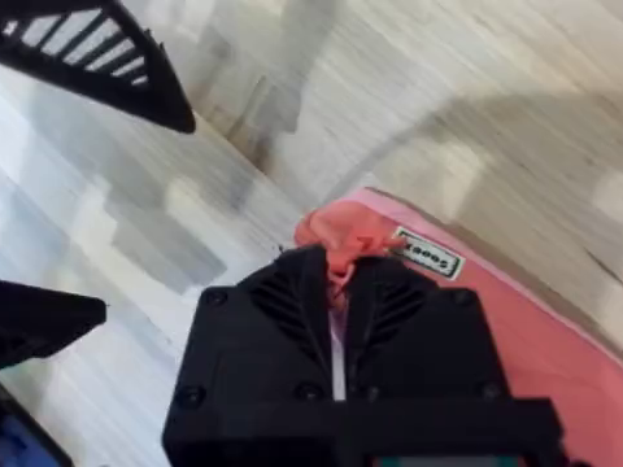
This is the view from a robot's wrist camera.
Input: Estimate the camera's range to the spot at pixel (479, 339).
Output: 14.4 cm.
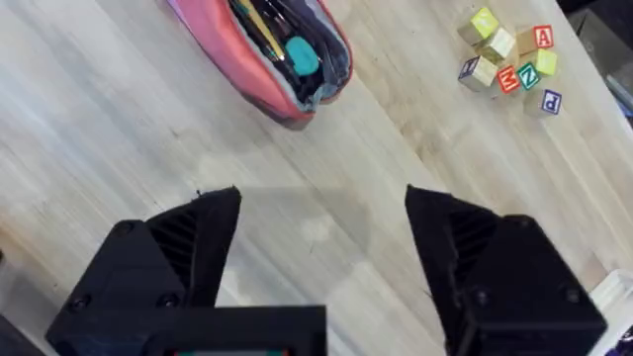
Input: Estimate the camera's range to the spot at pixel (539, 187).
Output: 51.7 cm.
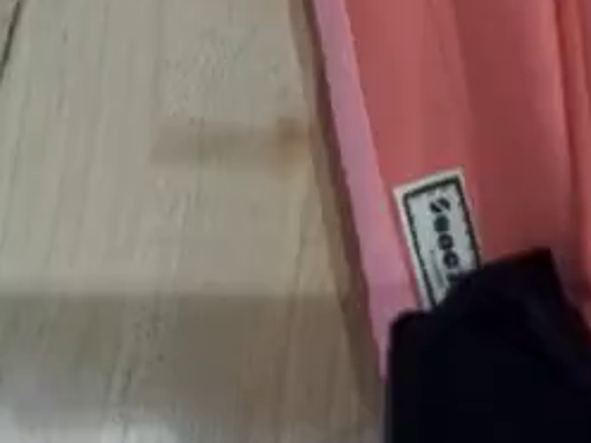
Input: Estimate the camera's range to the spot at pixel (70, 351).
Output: 24.2 cm.
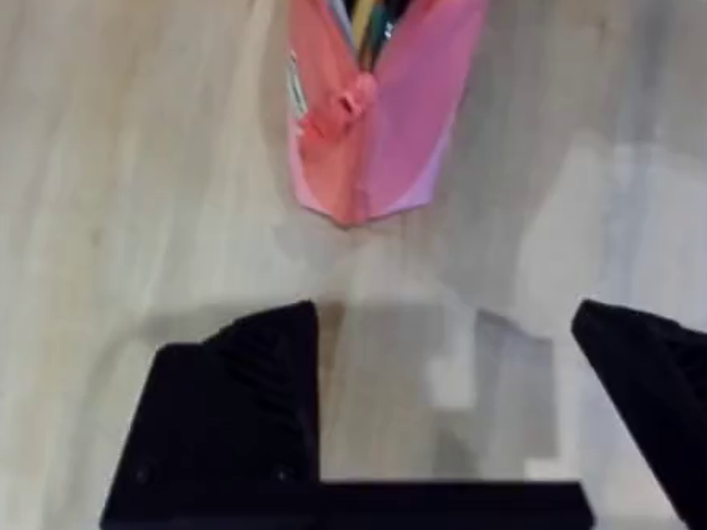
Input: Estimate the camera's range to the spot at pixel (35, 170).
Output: 32.5 cm.
